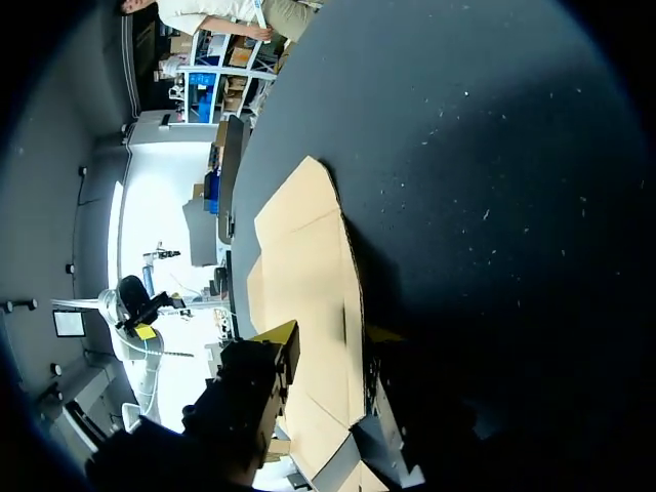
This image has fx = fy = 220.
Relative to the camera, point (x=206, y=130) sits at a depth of 269.3cm.
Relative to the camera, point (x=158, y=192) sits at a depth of 251.8cm.
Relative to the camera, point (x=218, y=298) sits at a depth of 127.3cm.
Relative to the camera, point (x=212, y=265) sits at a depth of 286.1cm.
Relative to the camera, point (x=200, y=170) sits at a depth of 284.9cm.
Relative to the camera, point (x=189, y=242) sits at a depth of 274.8cm.
